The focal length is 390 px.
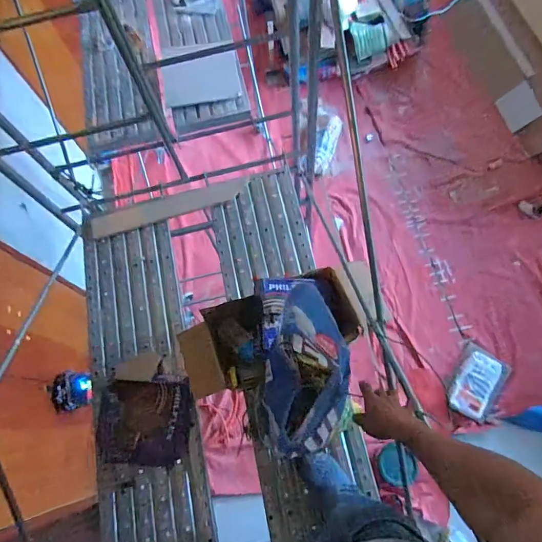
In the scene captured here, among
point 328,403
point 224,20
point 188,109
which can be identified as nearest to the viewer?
point 328,403

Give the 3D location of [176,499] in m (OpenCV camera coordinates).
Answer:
(-0.316, 0.763, 1.321)

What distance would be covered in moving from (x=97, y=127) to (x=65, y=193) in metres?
0.380

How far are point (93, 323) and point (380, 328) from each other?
1128 millimetres

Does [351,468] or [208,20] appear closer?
[351,468]

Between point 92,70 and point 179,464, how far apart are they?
2126 mm

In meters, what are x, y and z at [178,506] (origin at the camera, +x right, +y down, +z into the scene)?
(-0.309, 0.783, 1.314)

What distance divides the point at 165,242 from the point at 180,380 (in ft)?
1.982

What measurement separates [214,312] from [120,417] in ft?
1.614

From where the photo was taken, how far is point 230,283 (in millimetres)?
1613

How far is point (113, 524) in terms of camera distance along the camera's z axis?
129.1 centimetres

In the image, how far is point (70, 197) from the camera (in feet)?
6.869

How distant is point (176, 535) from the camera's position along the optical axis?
128.2 centimetres

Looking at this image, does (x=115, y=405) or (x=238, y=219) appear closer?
(x=115, y=405)

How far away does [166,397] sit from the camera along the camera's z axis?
4.607 feet

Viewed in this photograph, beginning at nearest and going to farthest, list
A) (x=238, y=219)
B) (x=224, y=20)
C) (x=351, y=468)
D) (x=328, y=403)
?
(x=328, y=403) → (x=351, y=468) → (x=238, y=219) → (x=224, y=20)

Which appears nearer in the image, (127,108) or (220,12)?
(127,108)

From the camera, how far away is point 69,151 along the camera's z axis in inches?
80.73

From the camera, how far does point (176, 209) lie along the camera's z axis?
72.34 inches

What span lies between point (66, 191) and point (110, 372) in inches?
44.03

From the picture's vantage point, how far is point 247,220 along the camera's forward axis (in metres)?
1.703

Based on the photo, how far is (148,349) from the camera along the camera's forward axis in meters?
1.514

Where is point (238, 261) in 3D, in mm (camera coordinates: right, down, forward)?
(-135, -41, 1633)
